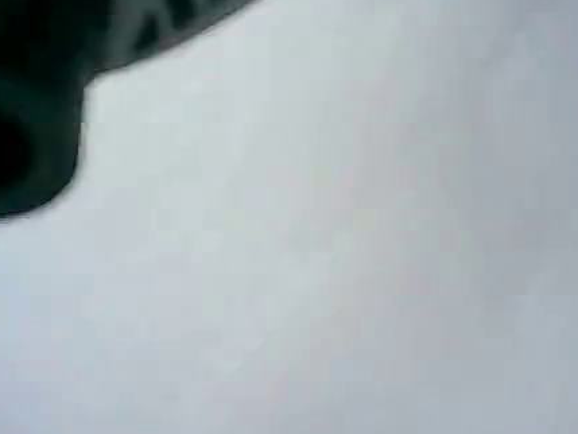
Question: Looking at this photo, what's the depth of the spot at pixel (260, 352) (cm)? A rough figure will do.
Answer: 22 centimeters

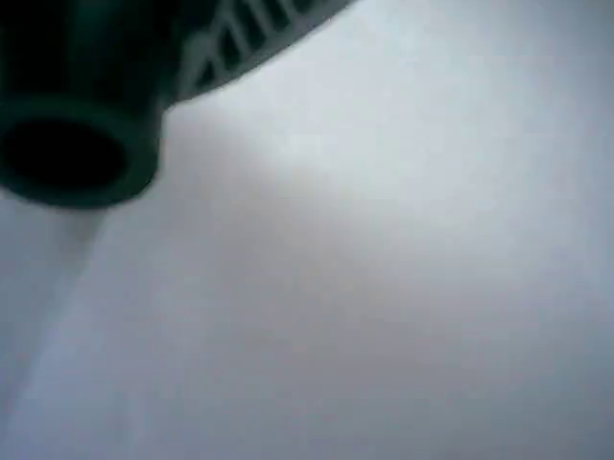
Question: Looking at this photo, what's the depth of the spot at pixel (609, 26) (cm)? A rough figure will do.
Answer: 12 centimeters

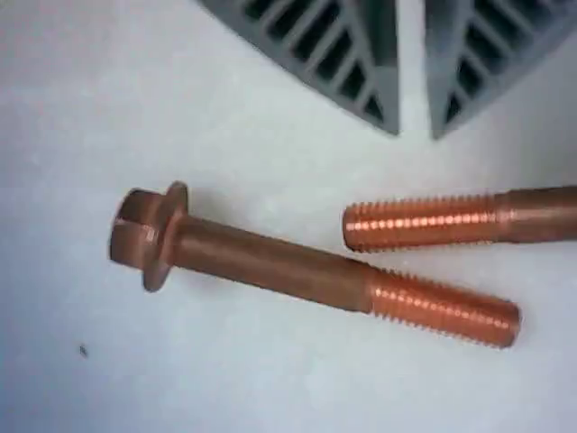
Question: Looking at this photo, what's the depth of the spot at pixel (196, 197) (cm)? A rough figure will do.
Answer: 17 centimeters

